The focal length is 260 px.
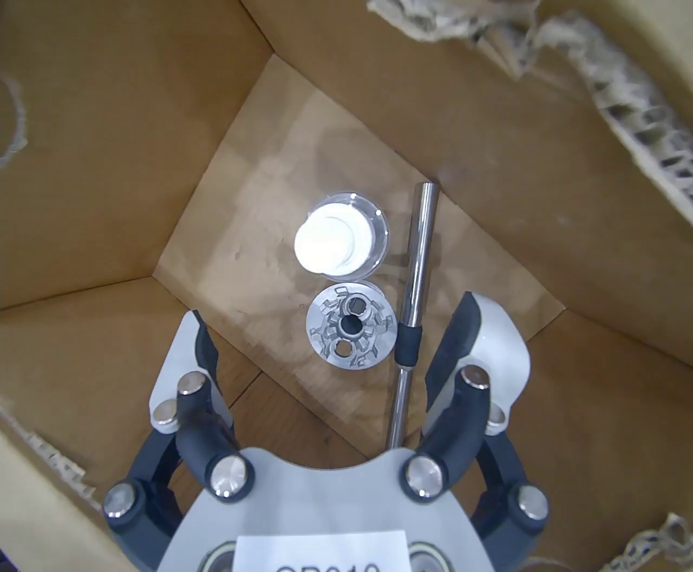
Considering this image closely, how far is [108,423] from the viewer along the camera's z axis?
0.141 m

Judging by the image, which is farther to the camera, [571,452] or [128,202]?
[128,202]

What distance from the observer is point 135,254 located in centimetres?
21.3

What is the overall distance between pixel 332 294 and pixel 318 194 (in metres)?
0.085

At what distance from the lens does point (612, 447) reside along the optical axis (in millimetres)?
107

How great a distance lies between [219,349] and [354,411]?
141mm

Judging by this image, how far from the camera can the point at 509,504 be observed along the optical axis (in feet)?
0.197

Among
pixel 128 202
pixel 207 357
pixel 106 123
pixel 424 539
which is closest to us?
pixel 424 539

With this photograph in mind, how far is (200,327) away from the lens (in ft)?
0.338

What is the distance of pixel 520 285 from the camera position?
0.203 metres

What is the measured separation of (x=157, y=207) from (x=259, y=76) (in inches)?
5.00

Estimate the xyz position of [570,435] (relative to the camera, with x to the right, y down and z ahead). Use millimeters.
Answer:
(124, 82, 129)

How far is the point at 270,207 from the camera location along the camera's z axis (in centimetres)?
22.4

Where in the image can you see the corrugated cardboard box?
[107, 163]

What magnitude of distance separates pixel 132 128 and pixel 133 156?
0.058 feet

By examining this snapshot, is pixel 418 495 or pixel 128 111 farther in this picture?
pixel 128 111

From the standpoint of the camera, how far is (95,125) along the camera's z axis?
4.89 inches

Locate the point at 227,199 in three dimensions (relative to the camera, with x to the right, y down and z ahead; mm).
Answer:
(-98, -71, 228)
